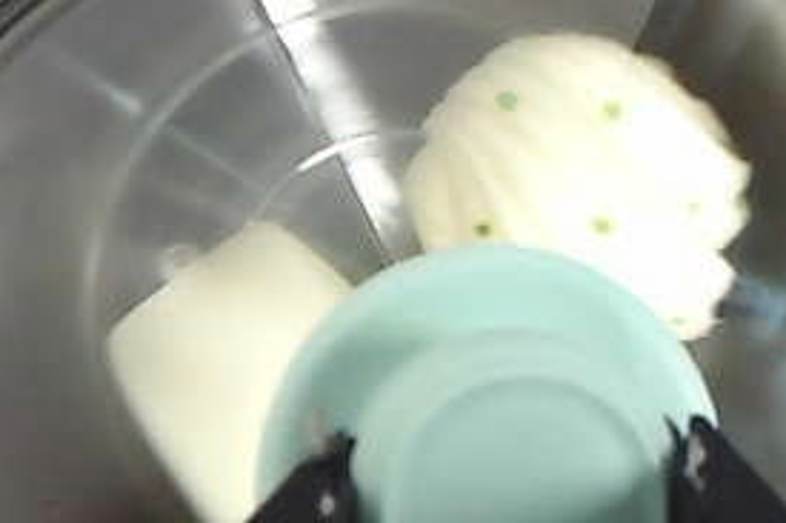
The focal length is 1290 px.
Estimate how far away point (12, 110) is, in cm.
16.2
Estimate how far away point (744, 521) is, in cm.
9.9
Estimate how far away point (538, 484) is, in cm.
10.7
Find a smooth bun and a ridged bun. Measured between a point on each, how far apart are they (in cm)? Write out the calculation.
Smooth bun: at (215, 367), depth ~ 18.7 cm
Ridged bun: at (578, 172), depth ~ 17.7 cm
Offset in the image plane ~ 5.9 cm
Depth offset = 18.7 - 17.7 = 1.0 cm
Straight-line distance = sqrt(offset in the image plane**2 + depth offset**2) = sqrt(5.9**2 + 1.0**2) = 6.0 cm
